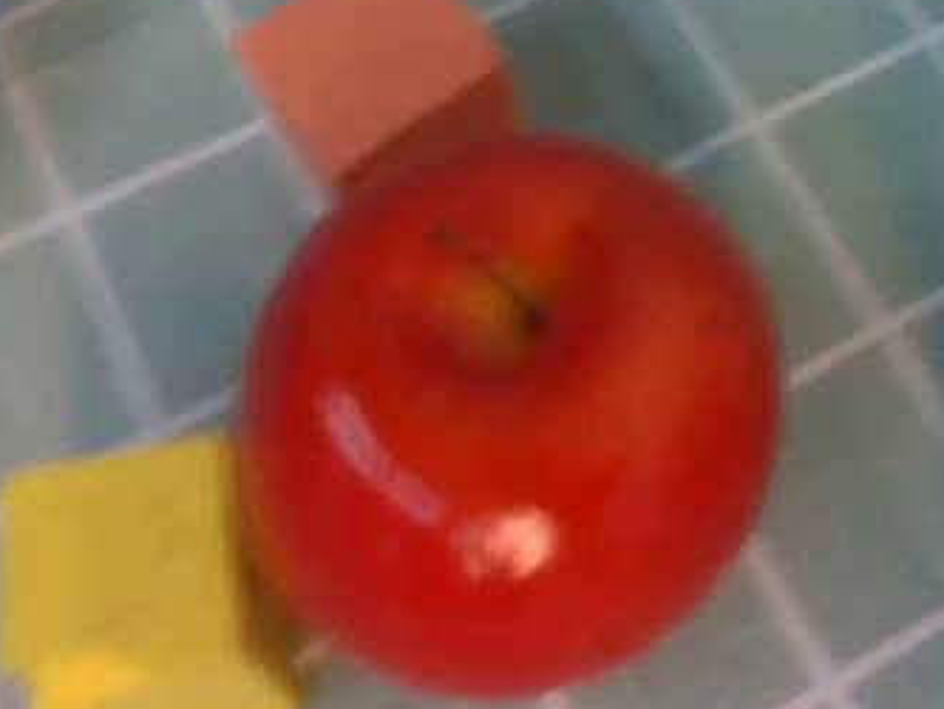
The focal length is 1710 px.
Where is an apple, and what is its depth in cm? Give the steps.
Pixel: (514, 404)
Edges: (352, 648), (665, 178)
Size in the image = √((665 − 352)² + (648 − 178)²) = 565 px
True size ≈ 8.7 cm
Distance = focal length × true size ÷ size in the image = 1710 × 8.7 ÷ 565 = 26.3 cm
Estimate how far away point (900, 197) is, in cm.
34.4
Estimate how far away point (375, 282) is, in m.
0.26
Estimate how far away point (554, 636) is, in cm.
24.3
